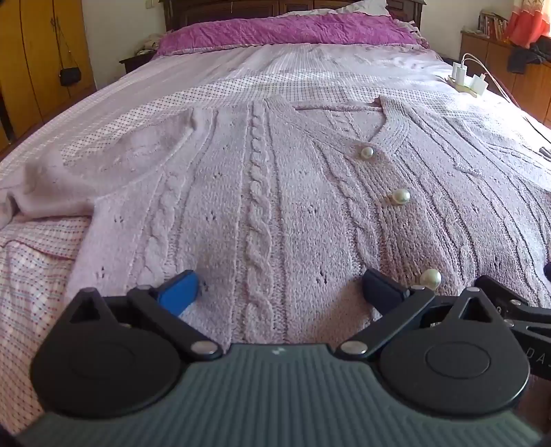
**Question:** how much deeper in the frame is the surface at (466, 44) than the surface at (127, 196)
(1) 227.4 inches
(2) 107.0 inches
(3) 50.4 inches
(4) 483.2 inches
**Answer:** 3

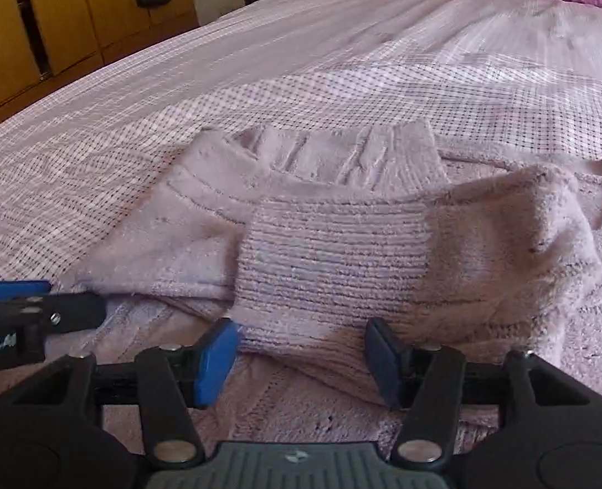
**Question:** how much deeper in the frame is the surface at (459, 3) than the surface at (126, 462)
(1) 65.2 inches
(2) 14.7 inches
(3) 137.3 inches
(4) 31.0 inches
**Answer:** 4

